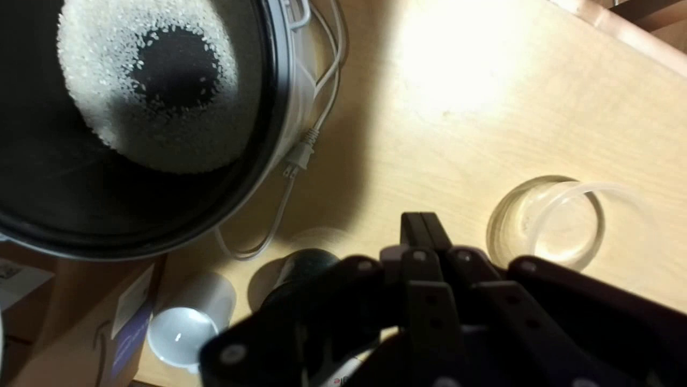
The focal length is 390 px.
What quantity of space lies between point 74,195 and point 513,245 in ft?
1.50

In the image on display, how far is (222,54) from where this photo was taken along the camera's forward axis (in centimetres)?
33.3

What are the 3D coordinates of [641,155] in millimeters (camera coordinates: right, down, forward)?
(345, -45, 462)

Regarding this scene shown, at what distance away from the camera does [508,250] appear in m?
0.49

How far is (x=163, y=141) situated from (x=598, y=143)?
18.37 inches

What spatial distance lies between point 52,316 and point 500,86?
478 mm

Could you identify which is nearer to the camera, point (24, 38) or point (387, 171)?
point (24, 38)

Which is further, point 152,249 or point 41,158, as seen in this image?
point 41,158

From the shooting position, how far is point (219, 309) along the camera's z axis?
0.46 m

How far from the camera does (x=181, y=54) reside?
335 millimetres

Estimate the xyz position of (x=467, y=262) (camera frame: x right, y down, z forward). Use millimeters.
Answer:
(38, 21, 124)

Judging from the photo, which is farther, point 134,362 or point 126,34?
point 134,362

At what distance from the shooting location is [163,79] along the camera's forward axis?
34.1 cm

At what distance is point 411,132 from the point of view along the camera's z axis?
0.45m

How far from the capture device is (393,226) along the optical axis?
48.2 cm

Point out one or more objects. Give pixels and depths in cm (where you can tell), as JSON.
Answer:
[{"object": "plug", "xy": [300, 156], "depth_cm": 44.6}, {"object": "white cord", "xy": [326, 104]}, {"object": "pot", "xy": [64, 199], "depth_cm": 28.9}]

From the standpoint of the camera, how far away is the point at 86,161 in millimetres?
327

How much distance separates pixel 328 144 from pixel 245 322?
14.55 inches
